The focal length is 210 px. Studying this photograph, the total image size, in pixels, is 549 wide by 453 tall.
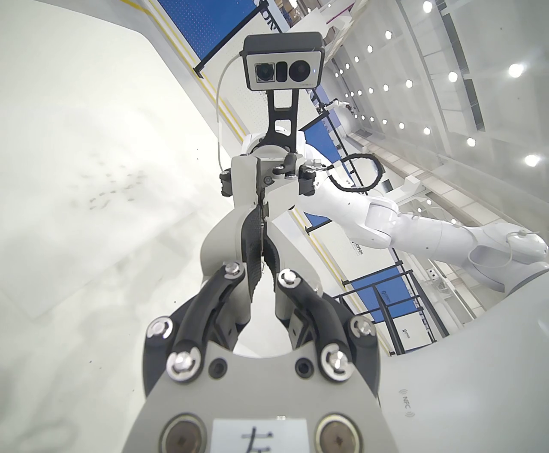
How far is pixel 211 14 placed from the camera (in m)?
2.363

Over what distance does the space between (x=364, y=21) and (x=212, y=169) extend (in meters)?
8.888

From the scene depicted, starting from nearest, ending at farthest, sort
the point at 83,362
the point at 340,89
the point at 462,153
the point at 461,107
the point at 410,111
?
1. the point at 83,362
2. the point at 461,107
3. the point at 462,153
4. the point at 410,111
5. the point at 340,89

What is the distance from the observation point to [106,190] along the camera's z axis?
251mm

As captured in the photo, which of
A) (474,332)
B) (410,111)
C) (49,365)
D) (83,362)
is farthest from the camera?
(410,111)

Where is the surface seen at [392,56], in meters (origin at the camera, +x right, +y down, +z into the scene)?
(3.668, -4.992, 5.631)

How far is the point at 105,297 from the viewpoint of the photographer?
0.207m

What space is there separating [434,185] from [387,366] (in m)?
7.235

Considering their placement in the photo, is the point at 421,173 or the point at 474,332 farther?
the point at 421,173

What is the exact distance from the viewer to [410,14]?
4433 mm

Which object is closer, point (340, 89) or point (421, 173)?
point (421, 173)

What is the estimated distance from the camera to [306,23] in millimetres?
5811

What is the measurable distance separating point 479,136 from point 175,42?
659.5 cm

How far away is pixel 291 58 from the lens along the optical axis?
0.192 meters

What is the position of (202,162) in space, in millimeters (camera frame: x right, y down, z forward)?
(-156, -156, 492)

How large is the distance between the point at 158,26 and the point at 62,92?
3.208 m

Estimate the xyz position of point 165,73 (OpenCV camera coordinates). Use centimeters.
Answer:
(-26.4, -40.0, 51.1)

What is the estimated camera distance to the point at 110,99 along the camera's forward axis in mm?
313

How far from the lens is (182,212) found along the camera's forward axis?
1.185 feet

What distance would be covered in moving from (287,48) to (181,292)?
0.318 meters

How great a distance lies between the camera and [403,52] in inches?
204.58

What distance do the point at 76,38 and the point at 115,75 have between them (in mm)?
74

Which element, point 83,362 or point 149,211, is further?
point 149,211
